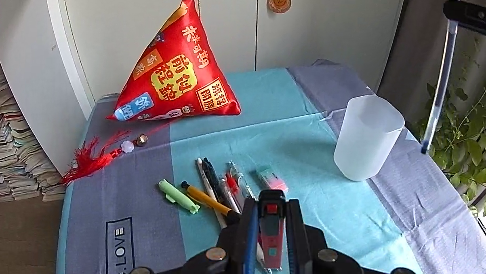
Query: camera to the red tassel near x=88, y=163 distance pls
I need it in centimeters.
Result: 30.3 cm.
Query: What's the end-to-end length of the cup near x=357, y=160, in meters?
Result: 0.117 m.
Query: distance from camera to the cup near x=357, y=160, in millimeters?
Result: 305 mm.
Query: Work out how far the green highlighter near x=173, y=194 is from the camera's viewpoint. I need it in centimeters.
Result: 28.2 cm.
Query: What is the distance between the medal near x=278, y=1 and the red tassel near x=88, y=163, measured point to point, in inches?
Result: 23.1 in.
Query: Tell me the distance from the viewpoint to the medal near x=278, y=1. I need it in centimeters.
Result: 59.2 cm.
